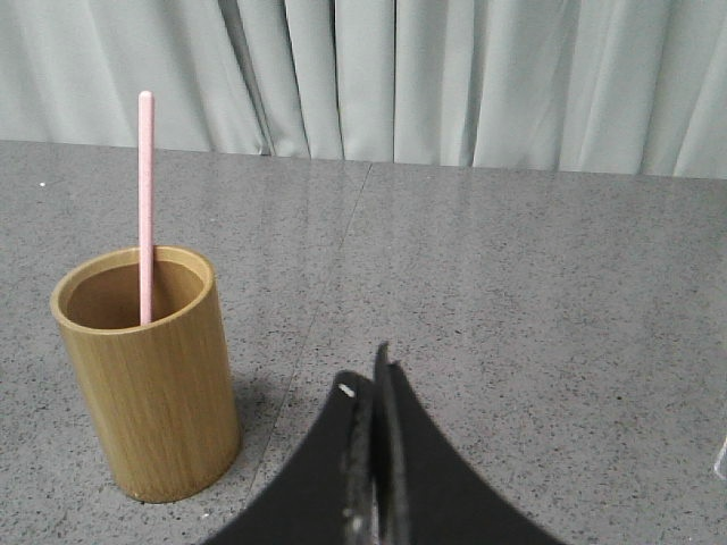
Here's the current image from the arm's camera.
Pixel [27, 476] from pixel [217, 43], distance? Use meters. Format: JSON
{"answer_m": 0.547}
Tell me how far into the scene pixel [587, 296] sits, measured from the camera. Use meters. Format: JSON
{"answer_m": 0.510}
which of pixel [27, 476] and pixel [217, 43] does the camera see from farther away
Format: JSON
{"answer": "pixel [217, 43]"}
I need to know which of pixel [110, 87] and pixel [632, 244] is farther from the camera. Format: JSON
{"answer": "pixel [110, 87]"}
